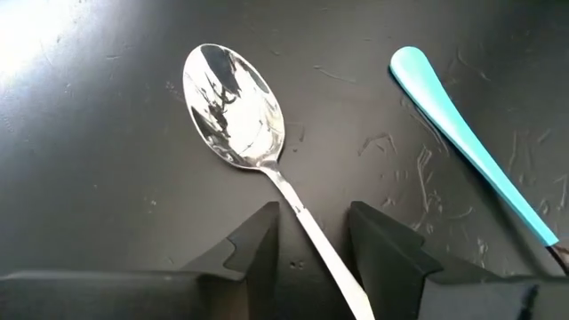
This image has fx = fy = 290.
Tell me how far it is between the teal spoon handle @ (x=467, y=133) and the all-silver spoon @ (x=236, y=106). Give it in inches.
3.6
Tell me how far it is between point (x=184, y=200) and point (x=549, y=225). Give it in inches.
5.2
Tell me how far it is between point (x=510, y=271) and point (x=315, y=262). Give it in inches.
2.6
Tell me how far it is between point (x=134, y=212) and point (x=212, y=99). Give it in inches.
2.0
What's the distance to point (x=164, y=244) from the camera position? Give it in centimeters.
10.2
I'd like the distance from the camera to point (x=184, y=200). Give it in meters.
0.108
